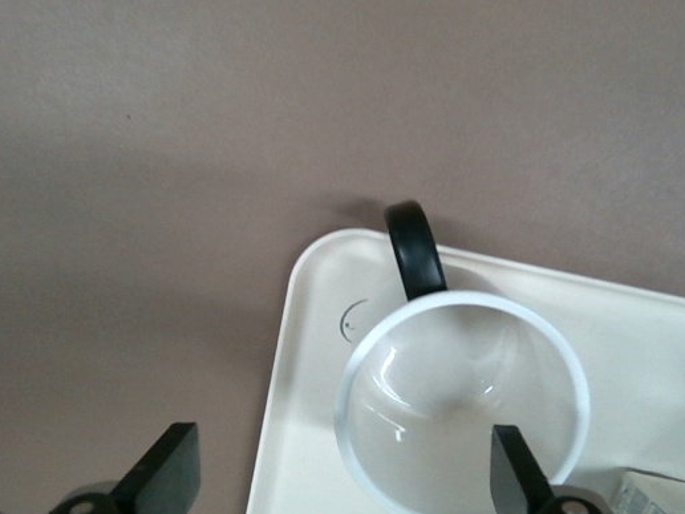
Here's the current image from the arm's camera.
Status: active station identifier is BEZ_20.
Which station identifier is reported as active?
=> BEZ_20
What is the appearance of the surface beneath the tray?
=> A plain, brownish-grey surface
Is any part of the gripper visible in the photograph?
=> Yes, parts of the gripper are visible at the bottom edge.
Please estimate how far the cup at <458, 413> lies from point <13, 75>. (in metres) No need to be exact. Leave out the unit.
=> 0.29
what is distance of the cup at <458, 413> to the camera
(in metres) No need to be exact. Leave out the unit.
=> 0.27
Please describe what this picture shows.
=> The picture shows a white mug with a black handle on a white tray, viewed from above, with two dark gripper fingers at the bottom edge.
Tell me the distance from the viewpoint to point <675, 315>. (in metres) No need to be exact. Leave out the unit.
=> 0.26
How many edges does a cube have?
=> A cube has twelve edges.
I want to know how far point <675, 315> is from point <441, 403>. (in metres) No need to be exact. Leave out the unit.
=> 0.13
